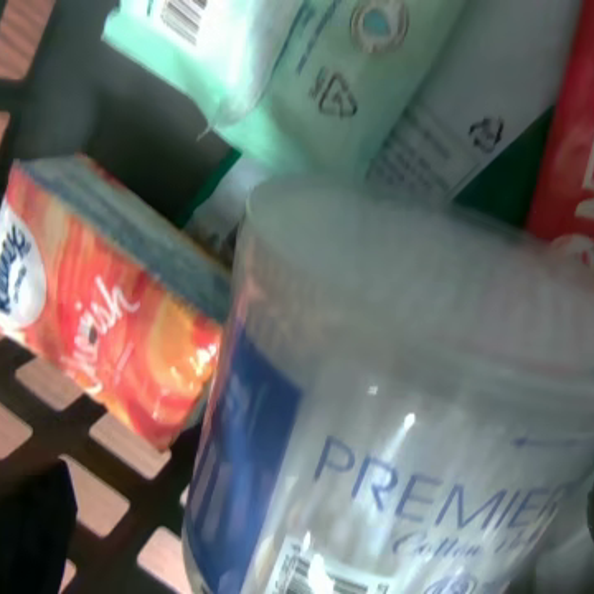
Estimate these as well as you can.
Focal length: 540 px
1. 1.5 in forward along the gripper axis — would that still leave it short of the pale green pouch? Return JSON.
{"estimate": true}
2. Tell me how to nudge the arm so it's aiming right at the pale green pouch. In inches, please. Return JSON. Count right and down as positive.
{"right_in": -0.2, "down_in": -2.5}
